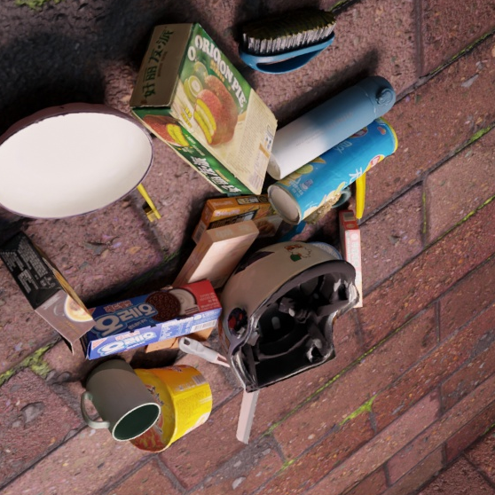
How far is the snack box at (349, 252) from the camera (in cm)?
142.0
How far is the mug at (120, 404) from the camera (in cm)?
126.9
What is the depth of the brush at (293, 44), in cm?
104.0
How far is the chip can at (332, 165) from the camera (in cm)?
122.0
